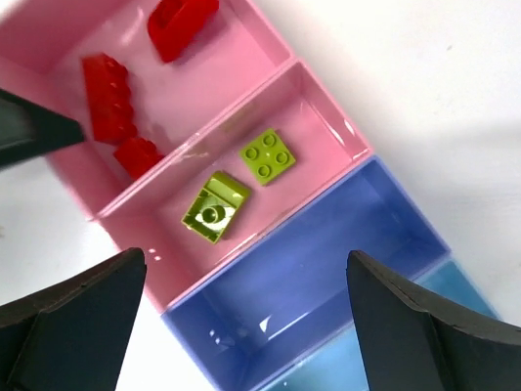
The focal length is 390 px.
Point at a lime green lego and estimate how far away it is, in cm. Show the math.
Location: (223, 195)
Edges: (198, 232), (233, 179)
Apparent size = √((233 - 198)² + (232 - 179)²) = 64 px
Real size ≈ 4.8 cm
Depth = focal length · real size / apparent size = 390 · 4.8 / 64 = 29.2 cm
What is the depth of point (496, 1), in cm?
28.2
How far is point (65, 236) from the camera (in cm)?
32.6
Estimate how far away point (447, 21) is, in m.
0.287
